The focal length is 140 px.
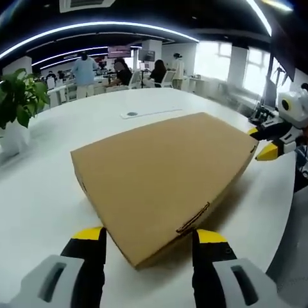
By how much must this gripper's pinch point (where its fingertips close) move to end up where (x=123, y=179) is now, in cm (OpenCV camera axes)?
(-2.2, -3.8, 0.3)

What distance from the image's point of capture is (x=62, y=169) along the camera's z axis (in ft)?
0.84

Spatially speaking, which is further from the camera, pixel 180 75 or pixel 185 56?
pixel 185 56

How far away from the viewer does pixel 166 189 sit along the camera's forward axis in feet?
0.38

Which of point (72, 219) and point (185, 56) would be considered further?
point (185, 56)

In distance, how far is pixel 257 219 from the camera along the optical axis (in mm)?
175

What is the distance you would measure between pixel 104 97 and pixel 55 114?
345mm

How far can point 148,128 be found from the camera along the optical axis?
20.8cm

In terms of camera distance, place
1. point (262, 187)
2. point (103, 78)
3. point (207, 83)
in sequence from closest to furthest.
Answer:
point (262, 187)
point (103, 78)
point (207, 83)

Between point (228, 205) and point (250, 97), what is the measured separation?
14.159 ft

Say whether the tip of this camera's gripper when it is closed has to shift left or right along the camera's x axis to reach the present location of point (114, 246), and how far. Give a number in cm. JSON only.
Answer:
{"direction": "left", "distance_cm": 4.6}

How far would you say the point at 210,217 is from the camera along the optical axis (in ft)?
0.61

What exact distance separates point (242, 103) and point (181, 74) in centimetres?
195.5

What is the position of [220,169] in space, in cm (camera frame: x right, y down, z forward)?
(7.6, 1.7, 14.2)

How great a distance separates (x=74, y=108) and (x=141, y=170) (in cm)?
70.9

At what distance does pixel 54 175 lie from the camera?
0.24 m

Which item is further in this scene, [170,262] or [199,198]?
[170,262]

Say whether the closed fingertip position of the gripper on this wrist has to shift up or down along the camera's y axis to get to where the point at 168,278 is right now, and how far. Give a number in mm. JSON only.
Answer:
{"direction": "down", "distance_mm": 89}

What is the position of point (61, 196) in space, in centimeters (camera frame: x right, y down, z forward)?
(-17.3, 7.4, 20.0)

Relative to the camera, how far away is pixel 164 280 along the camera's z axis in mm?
110

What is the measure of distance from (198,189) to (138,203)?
0.06 meters

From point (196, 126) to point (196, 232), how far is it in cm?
17.4

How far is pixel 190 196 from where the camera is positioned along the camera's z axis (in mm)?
111

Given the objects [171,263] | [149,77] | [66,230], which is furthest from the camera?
[149,77]

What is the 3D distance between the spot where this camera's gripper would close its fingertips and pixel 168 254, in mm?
76

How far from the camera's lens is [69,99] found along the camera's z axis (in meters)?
2.34

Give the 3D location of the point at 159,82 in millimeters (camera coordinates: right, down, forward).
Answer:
(143, -1592, 2701)
